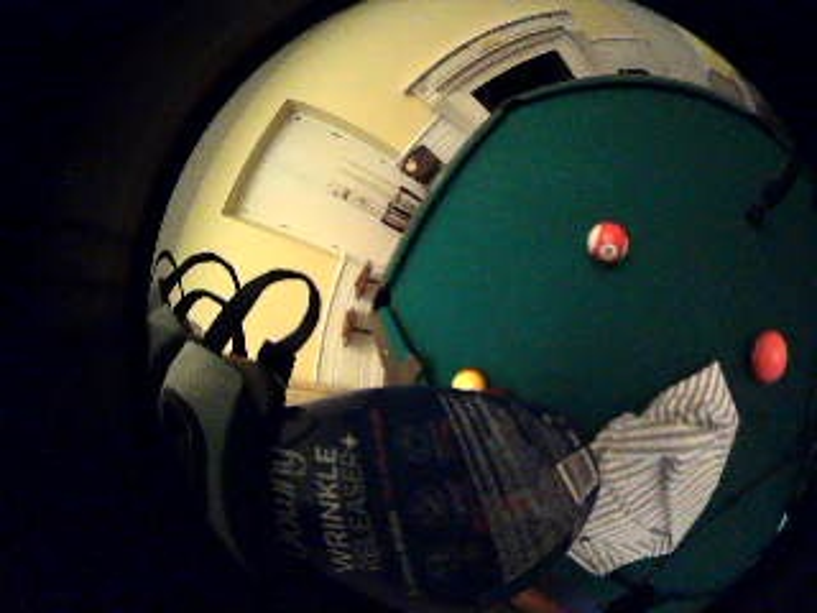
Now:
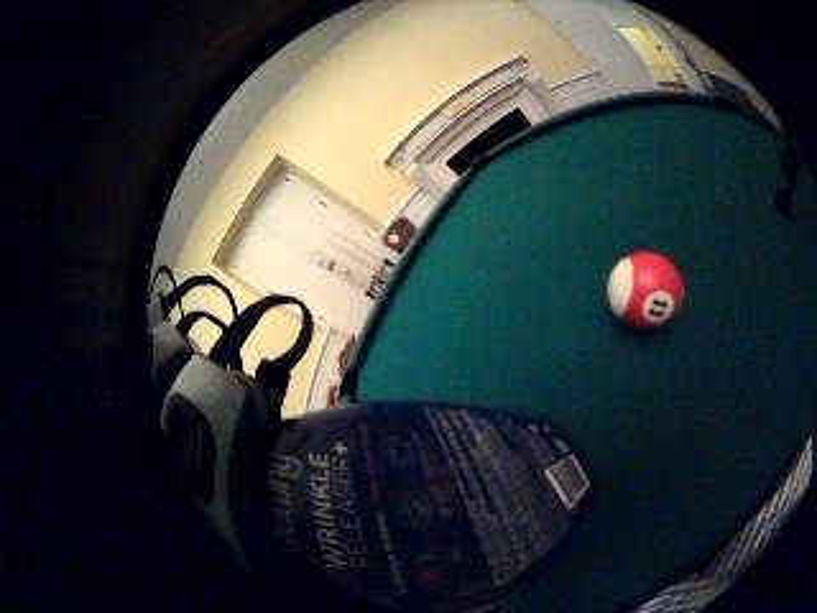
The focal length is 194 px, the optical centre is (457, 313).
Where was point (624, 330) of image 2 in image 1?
[593, 261]
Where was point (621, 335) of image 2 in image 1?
[591, 263]
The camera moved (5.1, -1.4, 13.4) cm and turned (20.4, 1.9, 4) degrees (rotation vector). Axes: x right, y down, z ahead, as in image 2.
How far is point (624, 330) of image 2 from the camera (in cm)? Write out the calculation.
Same point in image 1: (593, 261)
Lens distortion: too large to triangulate
Depth: about 12.5 cm
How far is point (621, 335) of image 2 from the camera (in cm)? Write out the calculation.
Same point in image 1: (591, 263)
Lens distortion: too large to triangulate
Depth: about 12.5 cm
